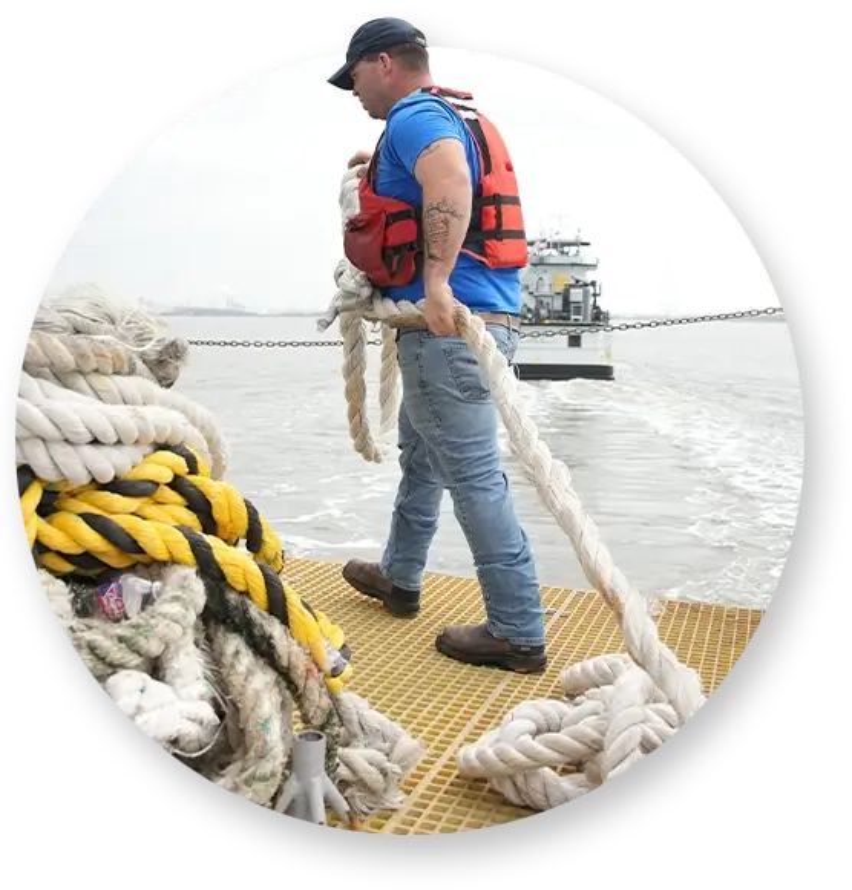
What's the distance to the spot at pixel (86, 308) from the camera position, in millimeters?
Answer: 3583 millimeters
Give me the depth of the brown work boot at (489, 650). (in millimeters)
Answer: 4555 millimeters
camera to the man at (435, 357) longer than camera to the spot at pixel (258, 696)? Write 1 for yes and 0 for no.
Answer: 1
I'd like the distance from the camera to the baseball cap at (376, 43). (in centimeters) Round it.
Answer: 406 centimeters
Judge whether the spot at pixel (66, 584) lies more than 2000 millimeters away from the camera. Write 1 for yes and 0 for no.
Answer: 1
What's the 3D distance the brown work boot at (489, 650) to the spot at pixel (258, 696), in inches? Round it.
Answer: 49 inches
